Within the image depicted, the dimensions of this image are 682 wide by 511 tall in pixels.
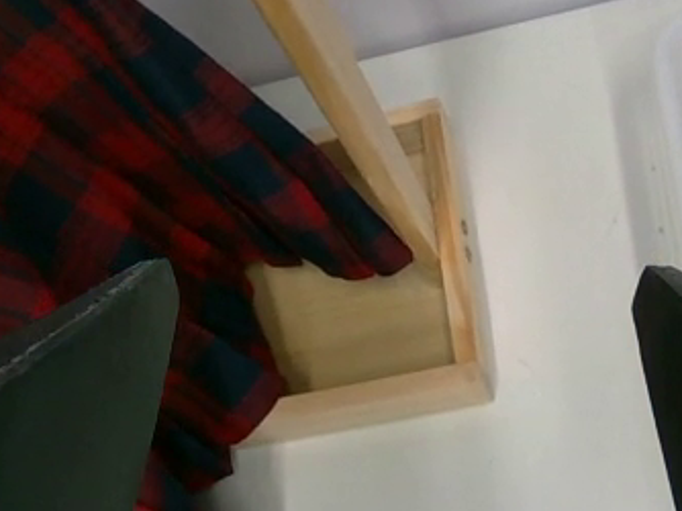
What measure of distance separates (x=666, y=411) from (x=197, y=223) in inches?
18.54

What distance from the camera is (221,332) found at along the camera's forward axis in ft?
1.95

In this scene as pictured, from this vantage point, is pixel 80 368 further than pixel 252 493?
No

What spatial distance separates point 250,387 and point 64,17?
25.2cm

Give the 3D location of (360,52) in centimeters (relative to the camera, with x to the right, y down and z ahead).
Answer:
(1.9, -18.7, 73.7)

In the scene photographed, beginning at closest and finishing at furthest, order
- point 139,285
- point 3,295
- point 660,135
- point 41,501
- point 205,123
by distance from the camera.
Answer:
point 41,501 → point 139,285 → point 3,295 → point 205,123 → point 660,135

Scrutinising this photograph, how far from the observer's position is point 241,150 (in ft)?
1.66

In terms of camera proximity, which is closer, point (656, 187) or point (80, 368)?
point (80, 368)

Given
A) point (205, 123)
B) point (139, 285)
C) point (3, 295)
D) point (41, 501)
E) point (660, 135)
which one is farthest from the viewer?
point (660, 135)

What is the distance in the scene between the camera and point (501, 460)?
52.9 centimetres

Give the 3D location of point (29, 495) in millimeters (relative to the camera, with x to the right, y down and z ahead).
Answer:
(-38, 29, 100)

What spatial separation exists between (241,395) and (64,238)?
5.91 inches

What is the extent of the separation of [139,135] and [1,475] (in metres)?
0.43

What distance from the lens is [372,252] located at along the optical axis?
55.1 centimetres

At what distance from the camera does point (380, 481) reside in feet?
1.82

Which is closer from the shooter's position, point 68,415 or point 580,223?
point 68,415

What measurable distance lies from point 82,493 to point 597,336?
47.7cm

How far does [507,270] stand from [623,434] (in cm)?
14.6

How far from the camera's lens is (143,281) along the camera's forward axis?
13.7cm

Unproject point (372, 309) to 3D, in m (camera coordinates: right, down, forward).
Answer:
(0.025, 0.041, 0.608)

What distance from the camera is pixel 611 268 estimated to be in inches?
21.95

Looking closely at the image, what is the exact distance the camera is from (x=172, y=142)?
0.51 meters

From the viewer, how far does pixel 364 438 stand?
57.1 cm
